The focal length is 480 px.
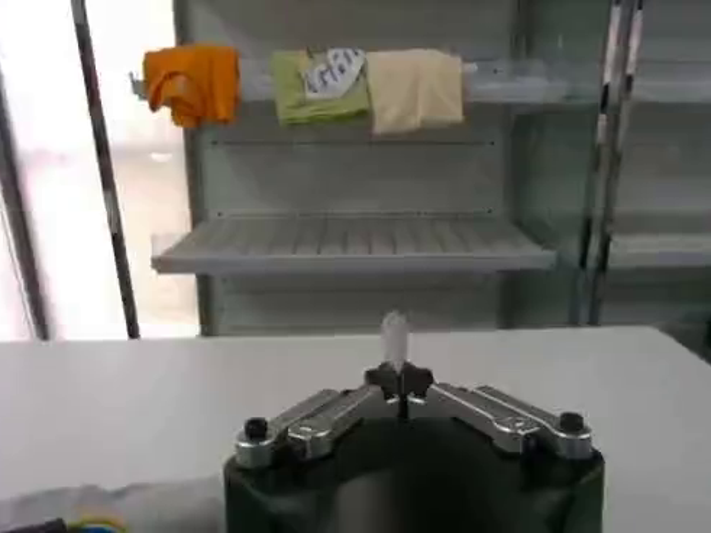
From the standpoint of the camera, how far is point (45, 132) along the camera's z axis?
1.643 m

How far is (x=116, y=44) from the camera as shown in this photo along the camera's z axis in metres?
1.540

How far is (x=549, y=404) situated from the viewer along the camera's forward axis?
40.4 centimetres

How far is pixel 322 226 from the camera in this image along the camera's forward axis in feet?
4.316

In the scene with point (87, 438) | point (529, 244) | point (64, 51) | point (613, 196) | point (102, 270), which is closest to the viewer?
point (87, 438)

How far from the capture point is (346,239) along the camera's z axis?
1.201 m

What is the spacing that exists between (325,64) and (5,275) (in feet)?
5.038

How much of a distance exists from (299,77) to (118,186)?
3.186ft

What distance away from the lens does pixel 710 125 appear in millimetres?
1355

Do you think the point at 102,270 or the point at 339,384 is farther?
the point at 102,270

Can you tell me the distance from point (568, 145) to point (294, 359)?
32.98 inches

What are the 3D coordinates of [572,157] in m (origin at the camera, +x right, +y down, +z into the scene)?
(0.473, -0.237, 1.015)

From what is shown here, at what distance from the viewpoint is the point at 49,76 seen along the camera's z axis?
159.3 cm

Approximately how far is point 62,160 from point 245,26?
31.89 inches

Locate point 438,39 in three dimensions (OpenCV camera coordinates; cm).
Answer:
(23.2, -63.0, 133.1)

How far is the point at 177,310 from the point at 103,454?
148.5cm

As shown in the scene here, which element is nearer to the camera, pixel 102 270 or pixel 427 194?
pixel 427 194

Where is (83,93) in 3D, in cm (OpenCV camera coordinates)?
(-87.4, -55.6, 160.2)

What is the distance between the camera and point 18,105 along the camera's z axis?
1.626 meters

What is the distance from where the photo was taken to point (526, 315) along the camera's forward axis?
52.26 inches

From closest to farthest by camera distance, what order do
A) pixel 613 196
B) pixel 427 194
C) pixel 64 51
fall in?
pixel 613 196, pixel 427 194, pixel 64 51

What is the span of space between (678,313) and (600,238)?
2.571 feet

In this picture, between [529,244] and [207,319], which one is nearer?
[529,244]
